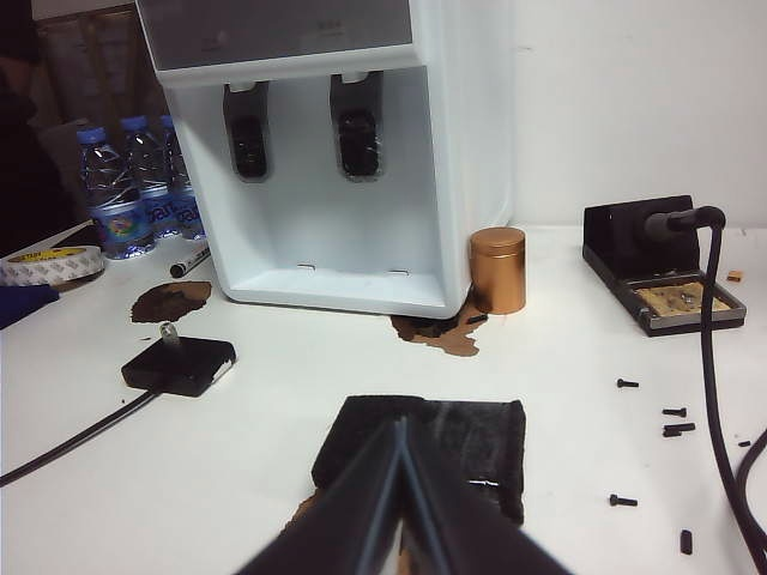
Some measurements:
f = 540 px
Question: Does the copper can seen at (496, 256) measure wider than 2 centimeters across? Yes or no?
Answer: Yes.

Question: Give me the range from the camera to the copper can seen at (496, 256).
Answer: Roughly 45.2 centimeters.

